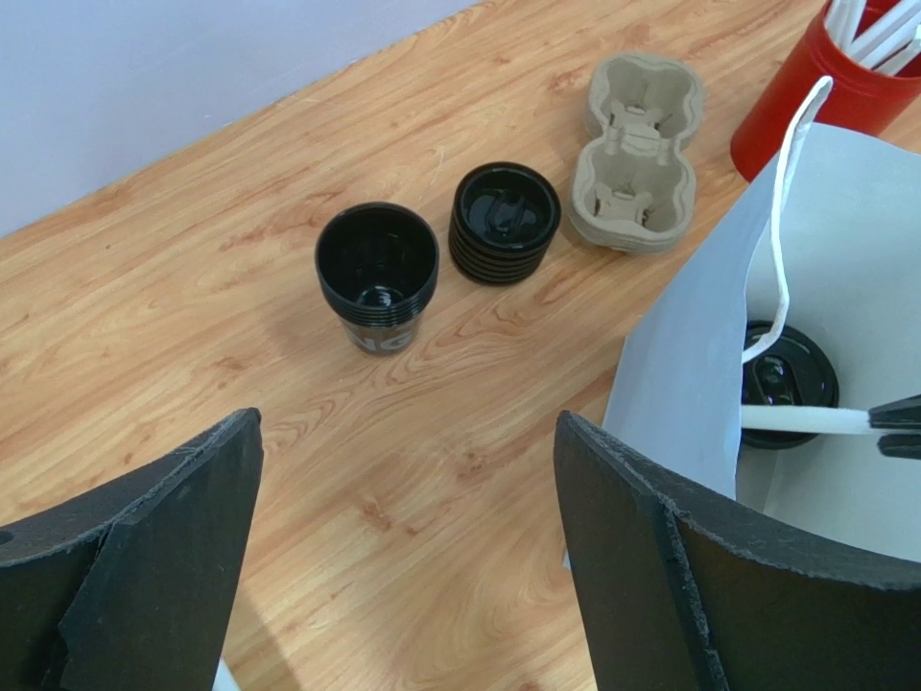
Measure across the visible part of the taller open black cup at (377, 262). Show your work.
True size: about 9.6 cm
Edge pixels: (377, 202), (377, 330)
Apparent size = 330 - 202 = 128 px
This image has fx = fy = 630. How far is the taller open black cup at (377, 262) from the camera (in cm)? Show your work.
Depth = focal length * true size / apparent size = 630 * 9.6 / 128 = 47.2 cm
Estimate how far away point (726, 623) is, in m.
0.07
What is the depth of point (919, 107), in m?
0.66
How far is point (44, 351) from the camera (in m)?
0.55
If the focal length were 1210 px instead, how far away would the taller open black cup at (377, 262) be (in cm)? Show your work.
Depth = focal length * true size / apparent size = 1210 * 9.6 / 128 = 90.8 cm
